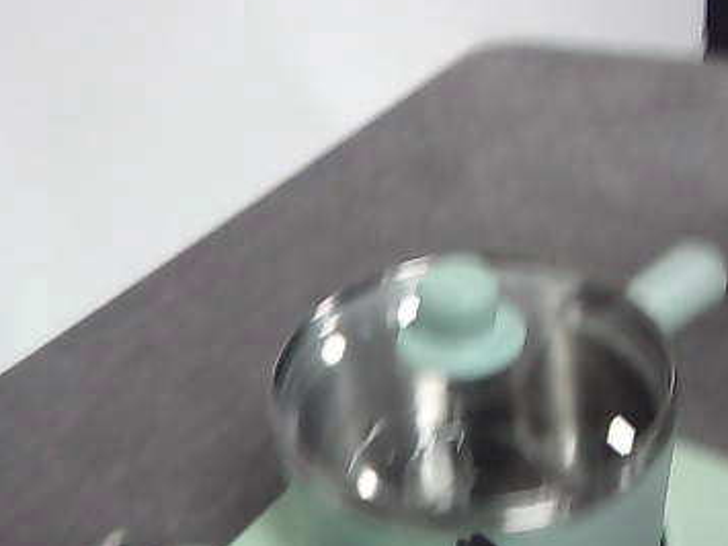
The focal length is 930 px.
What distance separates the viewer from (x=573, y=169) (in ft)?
2.653

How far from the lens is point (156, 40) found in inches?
28.60

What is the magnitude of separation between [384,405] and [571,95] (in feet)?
1.878

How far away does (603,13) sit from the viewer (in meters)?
1.294

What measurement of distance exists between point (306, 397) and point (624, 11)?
1.104 m

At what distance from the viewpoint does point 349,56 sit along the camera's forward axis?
0.908 metres

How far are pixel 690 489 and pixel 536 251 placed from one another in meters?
0.312

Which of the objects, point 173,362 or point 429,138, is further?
point 429,138

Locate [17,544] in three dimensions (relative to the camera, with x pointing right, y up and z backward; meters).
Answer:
(-0.202, -0.159, -0.523)

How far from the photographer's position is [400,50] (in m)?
0.970

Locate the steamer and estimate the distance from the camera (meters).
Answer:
(472, 471), 0.428 meters

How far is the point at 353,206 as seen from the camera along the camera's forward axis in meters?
0.811

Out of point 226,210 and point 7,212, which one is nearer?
point 7,212

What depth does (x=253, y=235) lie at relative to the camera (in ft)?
2.608

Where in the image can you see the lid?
[472, 393]

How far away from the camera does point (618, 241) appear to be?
0.710 metres

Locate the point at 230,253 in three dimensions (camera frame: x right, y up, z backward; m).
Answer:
(-0.111, 0.016, -0.773)

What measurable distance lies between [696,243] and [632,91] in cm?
26.9

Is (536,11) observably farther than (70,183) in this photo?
Yes
